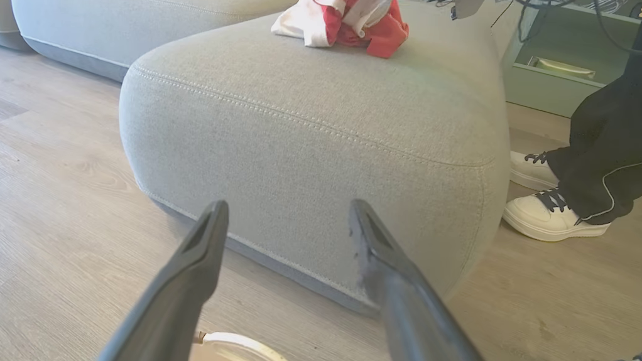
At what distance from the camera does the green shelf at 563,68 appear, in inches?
55.7 in

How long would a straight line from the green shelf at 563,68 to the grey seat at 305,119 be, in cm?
159.5 cm

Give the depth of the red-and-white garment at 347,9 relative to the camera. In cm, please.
42.8 cm

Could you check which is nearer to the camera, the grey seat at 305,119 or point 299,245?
The grey seat at 305,119

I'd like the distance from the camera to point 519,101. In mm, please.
1524 mm

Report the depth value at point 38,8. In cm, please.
94.9 cm

